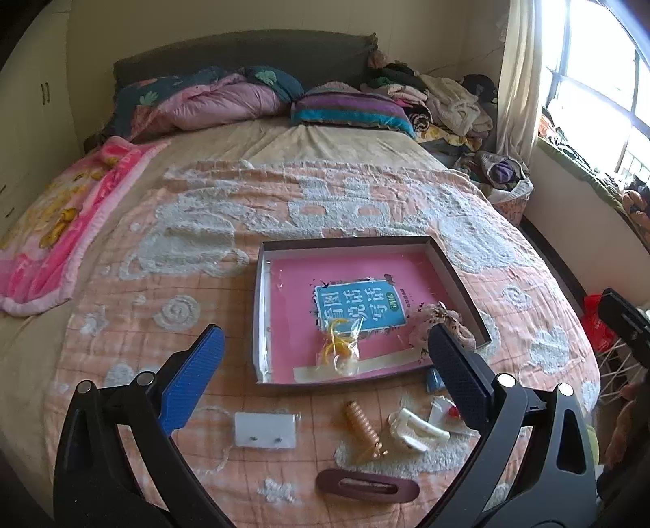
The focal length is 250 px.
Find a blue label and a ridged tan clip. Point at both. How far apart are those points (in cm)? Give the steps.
Blue label: at (360, 305), depth ≈ 34.8 cm
Ridged tan clip: at (363, 431), depth ≈ 21.6 cm
Difference in the image plane ≈ 11.6 cm
Depth difference = 34.8 − 21.6 = 13.2 cm
Distance = √(difference in the image plane² + depth difference²) = √(11.6² + 13.2²) = 17.6 cm
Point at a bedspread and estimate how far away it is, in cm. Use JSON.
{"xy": [161, 252], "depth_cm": 39.6}
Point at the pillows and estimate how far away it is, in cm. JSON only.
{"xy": [349, 110], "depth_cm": 101.2}
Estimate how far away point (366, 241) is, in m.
0.415
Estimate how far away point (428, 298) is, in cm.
36.7
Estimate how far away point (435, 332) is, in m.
0.102
